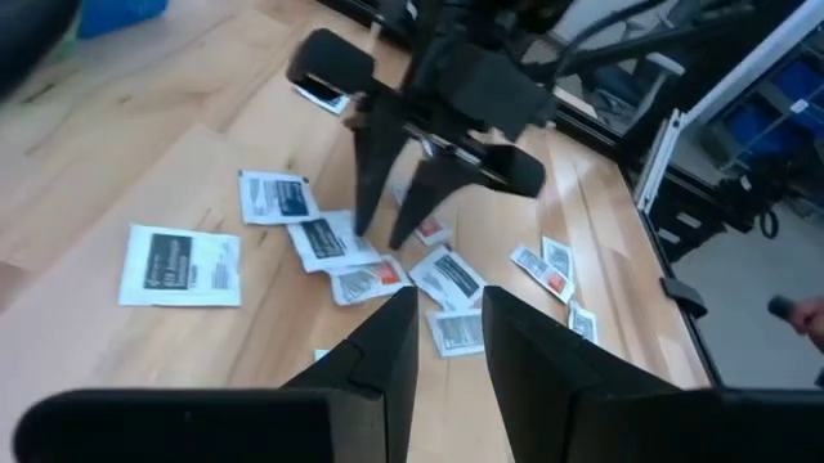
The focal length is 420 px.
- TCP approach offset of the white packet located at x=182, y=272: 11 cm
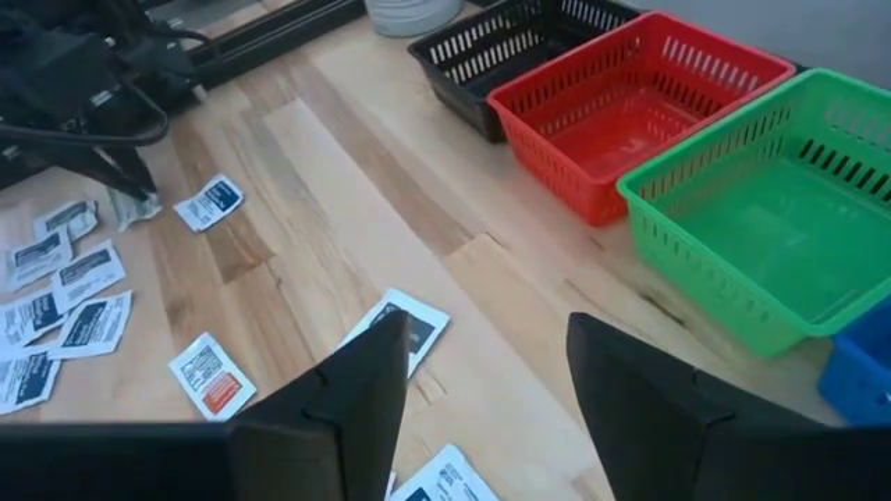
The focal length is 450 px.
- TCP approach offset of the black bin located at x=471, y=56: 34 cm
